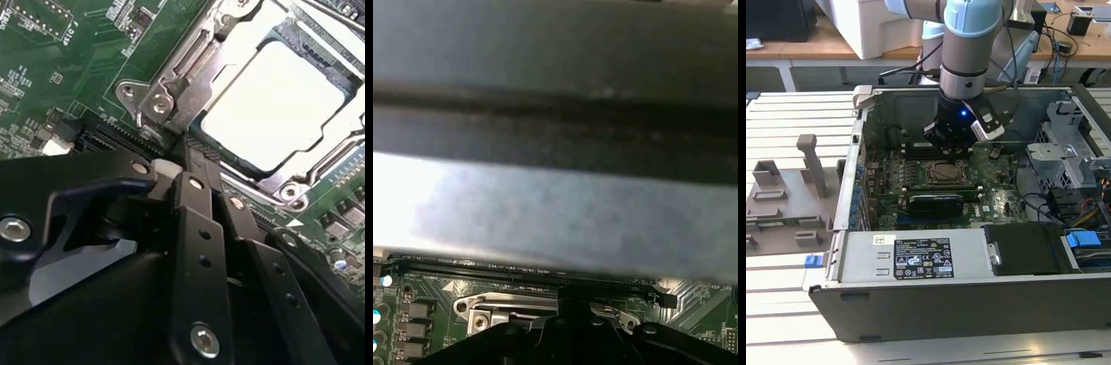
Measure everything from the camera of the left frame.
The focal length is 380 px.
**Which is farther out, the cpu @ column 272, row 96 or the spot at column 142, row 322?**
The cpu @ column 272, row 96

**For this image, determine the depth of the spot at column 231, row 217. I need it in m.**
0.121 m

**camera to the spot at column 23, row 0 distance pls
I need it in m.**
0.127 m

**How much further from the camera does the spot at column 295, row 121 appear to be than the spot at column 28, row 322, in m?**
0.087 m

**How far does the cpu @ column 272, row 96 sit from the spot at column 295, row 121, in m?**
0.016 m

